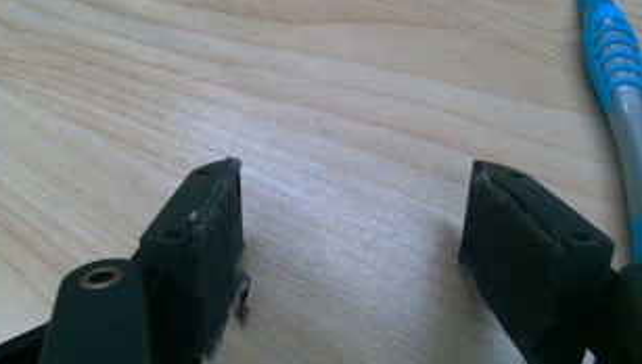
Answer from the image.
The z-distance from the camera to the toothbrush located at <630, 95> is 11.9cm.
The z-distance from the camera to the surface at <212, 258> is 7.4cm.
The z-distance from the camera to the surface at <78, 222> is 11.1cm.
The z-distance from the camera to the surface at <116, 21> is 14.5cm.
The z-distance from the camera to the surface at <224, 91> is 13.2cm.
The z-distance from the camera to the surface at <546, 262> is 6.7cm.
